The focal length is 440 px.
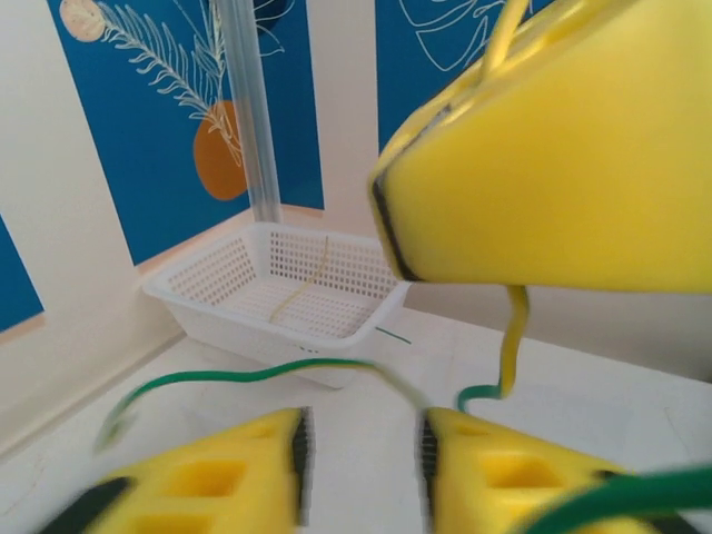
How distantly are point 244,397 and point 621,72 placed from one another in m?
0.567

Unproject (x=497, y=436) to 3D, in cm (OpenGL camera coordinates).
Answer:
(2.4, -3.0, -7.6)

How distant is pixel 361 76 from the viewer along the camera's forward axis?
63.2 cm

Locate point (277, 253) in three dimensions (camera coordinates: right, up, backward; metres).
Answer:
(-0.142, 0.024, -0.788)

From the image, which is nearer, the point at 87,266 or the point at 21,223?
the point at 21,223

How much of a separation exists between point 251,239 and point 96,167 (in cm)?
28.8

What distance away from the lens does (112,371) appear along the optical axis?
60.9cm

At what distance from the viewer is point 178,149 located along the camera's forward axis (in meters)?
0.642

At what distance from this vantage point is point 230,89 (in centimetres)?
70.9

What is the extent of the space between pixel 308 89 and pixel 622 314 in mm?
564

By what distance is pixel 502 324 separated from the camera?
686mm

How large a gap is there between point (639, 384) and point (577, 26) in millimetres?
600

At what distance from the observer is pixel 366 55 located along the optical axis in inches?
24.20

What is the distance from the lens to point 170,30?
0.595 metres

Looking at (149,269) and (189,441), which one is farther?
(149,269)

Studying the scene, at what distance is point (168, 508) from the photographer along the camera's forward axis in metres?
0.060

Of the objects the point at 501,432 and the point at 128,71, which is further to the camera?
the point at 128,71
